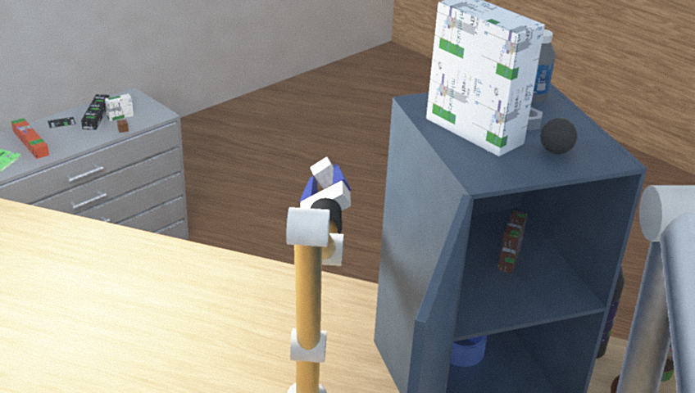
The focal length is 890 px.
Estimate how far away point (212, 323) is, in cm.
185.7
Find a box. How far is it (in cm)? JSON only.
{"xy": [483, 73], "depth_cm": 133.2}
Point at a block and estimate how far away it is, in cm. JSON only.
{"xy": [324, 173], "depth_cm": 182.3}
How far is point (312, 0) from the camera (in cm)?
441.1
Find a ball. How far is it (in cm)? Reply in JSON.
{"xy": [558, 135], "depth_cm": 134.7}
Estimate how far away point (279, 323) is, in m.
1.865
